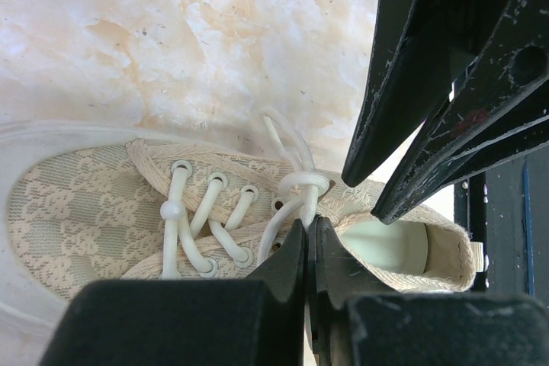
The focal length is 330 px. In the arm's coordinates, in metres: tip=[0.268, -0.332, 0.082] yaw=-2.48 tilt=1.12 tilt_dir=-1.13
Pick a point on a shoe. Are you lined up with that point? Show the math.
Shoe: at (95, 186)
Where the gripper would land if it went straight down: (268, 233)
Gap right in the image ≈ -0.090 m
Gap up in the image ≈ 0.014 m
Image right, in the arm's axes = (cos(yaw), sin(yaw)) = (cos(-2.48), sin(-2.48)) = (-0.789, -0.614)
Image up, in the arm's axes = (-sin(yaw), cos(yaw)) = (0.614, -0.789)
Move = gap right * image right + gap up * image up = -0.090 * (-0.789, -0.614) + 0.014 * (0.614, -0.789) = (0.080, 0.044) m
Goal = tip + move = (0.268, -0.332) + (0.080, 0.044) = (0.348, -0.288) m
Length of the move = sqrt(0.080^2 + 0.044^2) = 0.091 m
Lined up (within 0.02 m)? 0.091 >= 0.02, so no
